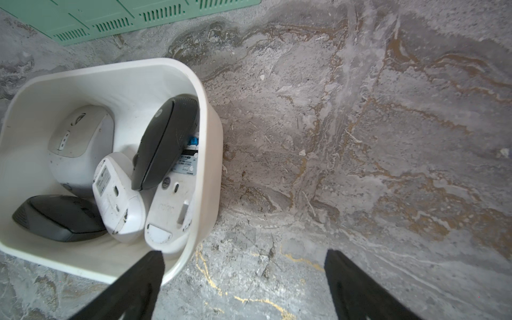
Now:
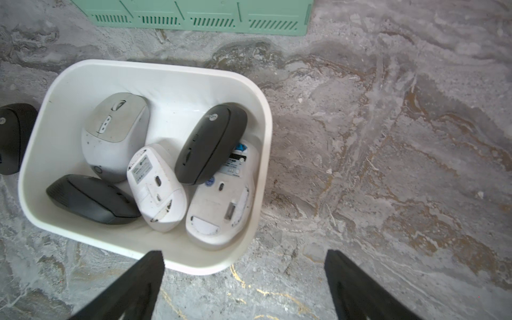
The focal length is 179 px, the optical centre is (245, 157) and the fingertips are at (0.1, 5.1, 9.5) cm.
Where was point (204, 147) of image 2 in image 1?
[148, 147]
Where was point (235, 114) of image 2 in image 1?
[179, 105]
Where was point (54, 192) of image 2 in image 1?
[18, 216]
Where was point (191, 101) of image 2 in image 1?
[148, 101]
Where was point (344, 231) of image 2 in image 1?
[326, 221]
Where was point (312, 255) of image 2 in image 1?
[292, 253]
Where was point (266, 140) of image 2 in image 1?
[202, 127]
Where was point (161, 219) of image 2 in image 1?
[120, 230]
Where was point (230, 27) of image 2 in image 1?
[180, 14]
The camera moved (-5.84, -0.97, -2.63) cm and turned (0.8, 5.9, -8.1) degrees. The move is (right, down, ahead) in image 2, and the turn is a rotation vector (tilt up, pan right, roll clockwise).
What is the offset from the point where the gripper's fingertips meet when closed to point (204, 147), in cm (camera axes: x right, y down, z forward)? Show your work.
Match in image 1: (148, 147)
Lens distortion: small
Corrected for the turn = (148, 147) rotated by (-0.8, -5.9, 8.1) degrees = (125, 133)
Parallax in x = 125 - 204 = -79 px
Pixels from centre = 125 - 245 = -120 px
Depth = (focal length × move right - pixels from centre × move ahead) / parallax = (179 × (-5.84) - (-120) × (-2.63)) / (-79) = (-1045.36 - 315.6) / (-79) = -1360.96 / (-79) = 17.2 cm
Right of the camera = (x - centre x) × depth / focal length = (204 - 245) × 17.2 / 179 = -3.9 cm
Down from the camera = (y - centre y) × depth / focal length = (147 - 157) × 17.2 / 179 = -1.0 cm
From the fingertips = (right, down, depth) - fingertips = (-3.9, -1.0, 17.2) - (0.1, 5.1, 9.5) = (-4.0, -6.1, 7.7) cm
Is that point where the fingertips would close? no
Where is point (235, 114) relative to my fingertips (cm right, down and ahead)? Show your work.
Match in image 1: (179, 105)
Lens distortion: small
Corrected for the turn = (179, 105) rotated by (-0.8, -5.9, 8.1) degrees = (166, 95)
Parallax in x = 166 - 235 = -69 px
Pixels from centre = 166 - 245 = -79 px
Depth = (focal length × move right - pixels from centre × move ahead) / parallax = (179 × (-5.84) - (-79) × (-2.63)) / (-69) = (-1045.36 - 207.77) / (-69) = -1253.13 / (-69) = 18.2 cm
Right of the camera ≈ -1.1 cm
Down from the camera ≈ -4.1 cm
From the fingertips = (right, down, depth) - fingertips = (-1.1, -4.1, 18.2) - (0.1, 5.1, 9.5) = (-1.2, -9.2, 8.7) cm
Is that point where the fingertips would close? no
